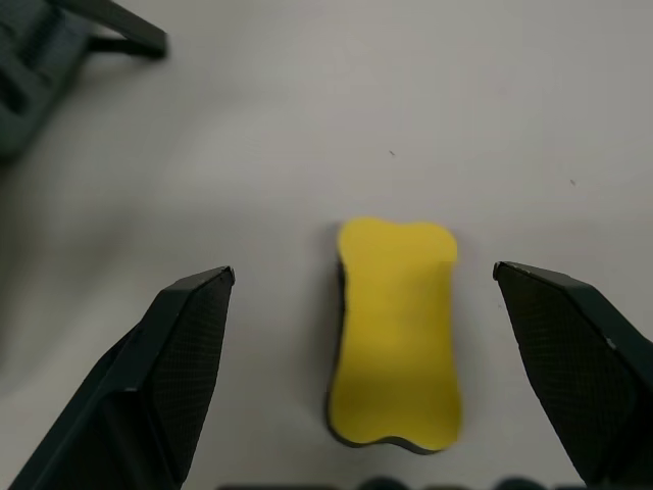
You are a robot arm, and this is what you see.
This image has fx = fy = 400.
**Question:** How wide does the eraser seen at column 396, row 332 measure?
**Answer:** 3.3cm

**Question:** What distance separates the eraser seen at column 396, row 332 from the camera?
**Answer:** 11.9cm

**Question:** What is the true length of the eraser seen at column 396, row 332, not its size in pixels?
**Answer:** 6.8cm

